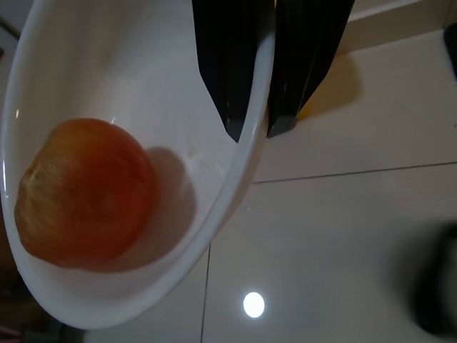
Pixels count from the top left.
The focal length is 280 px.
Question: Is the onion more than 30 millimetres wide, edge to edge?
Answer: Yes

Question: How far does the onion lie from the point of view of this shot, in millimeters? Say it as you would aloud.
Answer: One hundred ten millimetres

